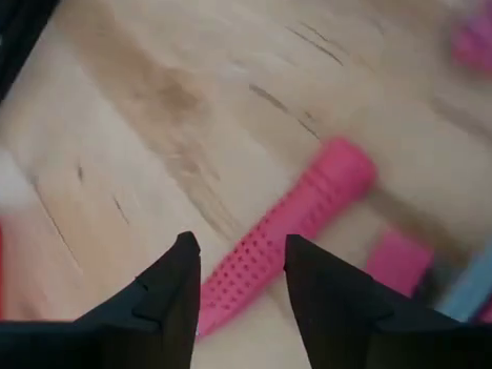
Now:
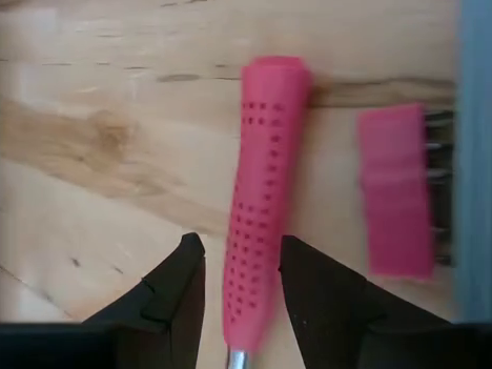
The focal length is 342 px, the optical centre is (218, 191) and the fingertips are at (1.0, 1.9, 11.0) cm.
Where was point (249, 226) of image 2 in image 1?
[260, 254]
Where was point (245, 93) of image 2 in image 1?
[319, 160]
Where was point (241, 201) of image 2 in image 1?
[265, 232]
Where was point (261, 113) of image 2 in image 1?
[322, 183]
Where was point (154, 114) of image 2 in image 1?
[228, 107]
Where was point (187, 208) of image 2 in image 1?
[210, 199]
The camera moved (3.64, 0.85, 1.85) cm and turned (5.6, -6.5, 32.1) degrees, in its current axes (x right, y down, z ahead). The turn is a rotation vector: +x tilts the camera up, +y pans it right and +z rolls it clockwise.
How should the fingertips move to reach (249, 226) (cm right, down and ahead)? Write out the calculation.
In image 1: (260, 254)
Lens distortion: small
Corrected for the turn = (260, 254) rotated by (-5.6, 6.5, -32.1) degrees = (337, 245)
Disparity in x = 337 - 249 = 88 px
Pixels from centre = 337 - 218 = 119 px
Depth = (focal length × move right - pixels from centre × move ahead) / disparity = (342 × 3.64 - 119 × 1.85) / 88 = (1244.88 - 220.15) / 88 = 1024.73 / 88 = 11.6 cm
Right of the camera = (x - centre x) × depth / focal length = (249 - 218) × 11.6 / 342 = 1.1 cm
Down from the camera = (y - centre y) × depth / focal length = (226 - 191) × 11.6 / 342 = 1.2 cm
From the fingertips = (right, down, depth) - fingertips = (1.1, 1.2, 11.6) - (1.0, 1.9, 11.0) = (0.1, -0.7, 0.6) cm
Between the fingers? maybe
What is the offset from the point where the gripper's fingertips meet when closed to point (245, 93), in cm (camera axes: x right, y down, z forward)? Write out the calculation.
In image 1: (319, 160)
Lens distortion: small
Corrected for the turn = (319, 160) rotated by (-5.6, 6.5, -32.1) degrees = (335, 130)
Disparity in x = 335 - 245 = 90 px
Pixels from centre = 335 - 218 = 117 px
Depth = (focal length × move right - pixels from centre × move ahead) / disparity = (342 × 3.64 - 117 × 1.85) / 90 = (1244.88 - 216.45) / 90 = 1028.43 / 90 = 11.4 cm
Right of the camera = (x - centre x) × depth / focal length = (245 - 218) × 11.4 / 342 = 0.9 cm
Down from the camera = (y - centre y) × depth / focal length = (93 - 191) × 11.4 / 342 = -3.3 cm
From the fingertips = (right, down, depth) - fingertips = (0.9, -3.3, 11.4) - (1.0, 1.9, 11.0) = (-0.1, -5.2, 0.4) cm
Between the fingers? no
